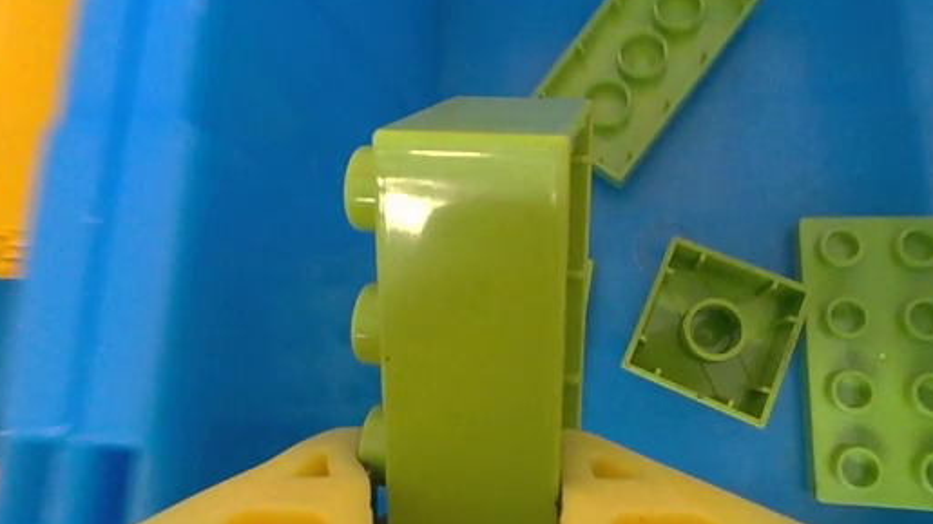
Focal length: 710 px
Input: Moving the green lego at (x=886, y=372) away from the photo's centre by pulling: which side is the puller on, left or right?
Output: Right.
Input: From this camera angle, which side of the square green brick at (x=716, y=330) should you search to find the green lego at (x=886, y=372): right or left?
Output: Right.
